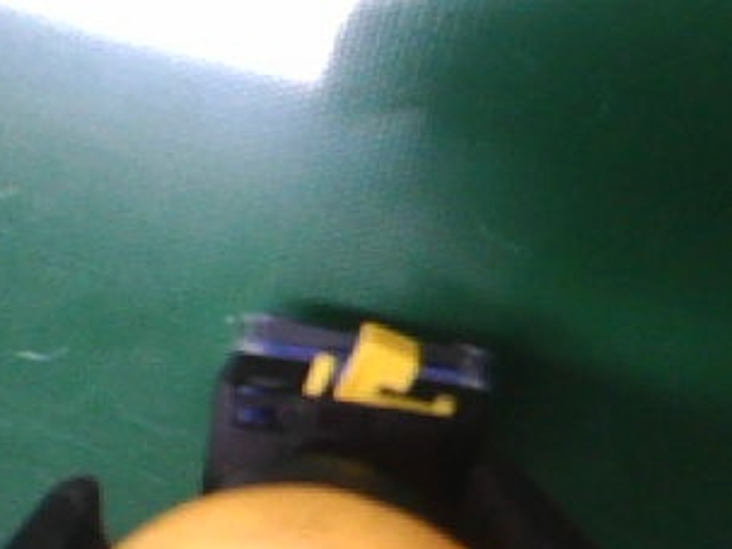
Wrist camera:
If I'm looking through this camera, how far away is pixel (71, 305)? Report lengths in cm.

~16.2 centimeters

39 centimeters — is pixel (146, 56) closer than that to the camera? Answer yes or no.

yes

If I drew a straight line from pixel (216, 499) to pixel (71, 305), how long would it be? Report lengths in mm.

~77 millimeters

